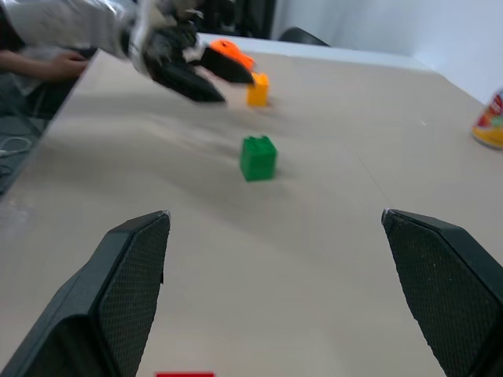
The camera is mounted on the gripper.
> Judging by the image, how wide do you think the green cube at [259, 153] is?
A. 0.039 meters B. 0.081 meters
A
